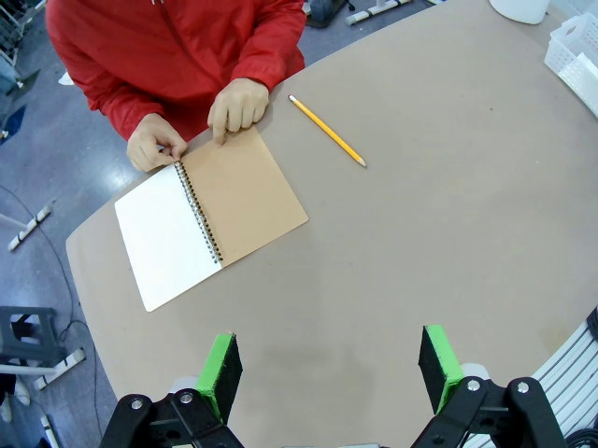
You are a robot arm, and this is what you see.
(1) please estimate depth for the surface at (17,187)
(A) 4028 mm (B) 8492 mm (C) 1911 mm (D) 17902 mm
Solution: C
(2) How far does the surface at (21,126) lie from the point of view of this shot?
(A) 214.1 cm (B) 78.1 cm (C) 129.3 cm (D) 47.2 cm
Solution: A
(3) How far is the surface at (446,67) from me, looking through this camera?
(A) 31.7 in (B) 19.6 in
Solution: B
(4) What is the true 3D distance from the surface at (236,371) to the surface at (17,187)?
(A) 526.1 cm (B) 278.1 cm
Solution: B
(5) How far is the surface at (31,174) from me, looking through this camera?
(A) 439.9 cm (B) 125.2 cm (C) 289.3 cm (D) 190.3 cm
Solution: D
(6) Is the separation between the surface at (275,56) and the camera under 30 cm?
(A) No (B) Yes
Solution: A
